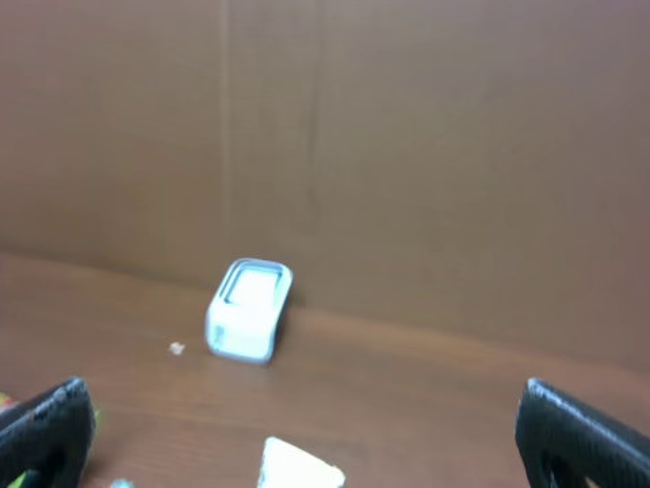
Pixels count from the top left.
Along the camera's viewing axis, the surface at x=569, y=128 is 0.552 m out.
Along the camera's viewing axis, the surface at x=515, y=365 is 0.612 m out.
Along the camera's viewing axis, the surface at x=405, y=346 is 0.633 m out.
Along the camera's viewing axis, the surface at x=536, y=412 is 0.090 m out.
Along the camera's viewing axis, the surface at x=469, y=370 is 0.590 m out.
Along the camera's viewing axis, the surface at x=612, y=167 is 0.556 m out.
